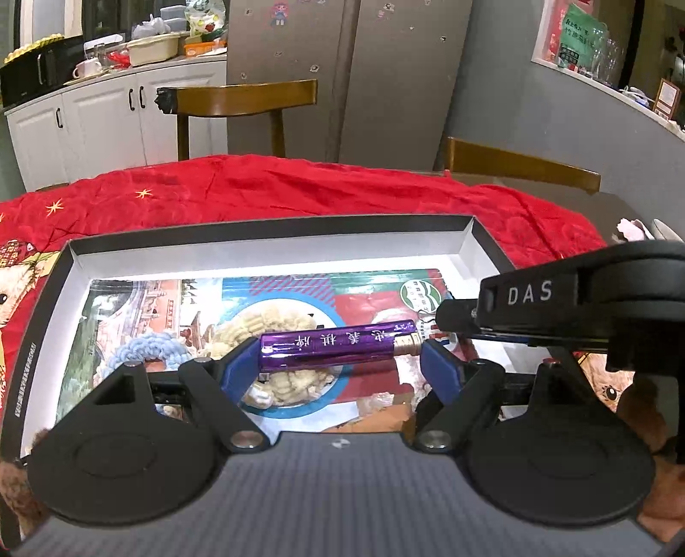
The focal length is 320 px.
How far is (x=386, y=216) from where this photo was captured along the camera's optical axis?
0.765ft

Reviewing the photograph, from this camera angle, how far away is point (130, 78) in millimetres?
1057

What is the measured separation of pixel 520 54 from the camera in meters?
0.85

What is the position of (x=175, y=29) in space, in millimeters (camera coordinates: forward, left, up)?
(1153, 875, 1260)

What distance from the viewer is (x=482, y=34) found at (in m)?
0.98

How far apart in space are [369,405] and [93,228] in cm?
30.1

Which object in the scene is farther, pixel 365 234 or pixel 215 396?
pixel 365 234

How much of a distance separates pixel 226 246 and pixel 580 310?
0.21 m

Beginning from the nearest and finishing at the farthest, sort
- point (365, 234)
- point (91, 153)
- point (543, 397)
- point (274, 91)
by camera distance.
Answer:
point (543, 397), point (365, 234), point (274, 91), point (91, 153)

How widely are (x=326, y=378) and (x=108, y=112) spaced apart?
5.578 feet

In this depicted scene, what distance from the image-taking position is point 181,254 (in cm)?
20.5

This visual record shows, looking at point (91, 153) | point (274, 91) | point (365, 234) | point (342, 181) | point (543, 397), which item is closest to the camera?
point (543, 397)

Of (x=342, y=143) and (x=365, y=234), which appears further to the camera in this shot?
(x=342, y=143)

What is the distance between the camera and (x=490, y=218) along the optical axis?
0.33 metres

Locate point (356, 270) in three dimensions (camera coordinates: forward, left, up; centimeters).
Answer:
(23.1, -1.0, 0.0)

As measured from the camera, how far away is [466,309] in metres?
0.15

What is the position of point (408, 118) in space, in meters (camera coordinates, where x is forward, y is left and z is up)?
(1.229, -0.278, 0.637)

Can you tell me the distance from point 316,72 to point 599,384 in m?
1.21

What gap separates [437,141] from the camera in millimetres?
1336

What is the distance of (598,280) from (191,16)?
1885 mm

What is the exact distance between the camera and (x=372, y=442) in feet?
0.20

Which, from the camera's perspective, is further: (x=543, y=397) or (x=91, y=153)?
(x=91, y=153)

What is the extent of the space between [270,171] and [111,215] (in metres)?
0.18
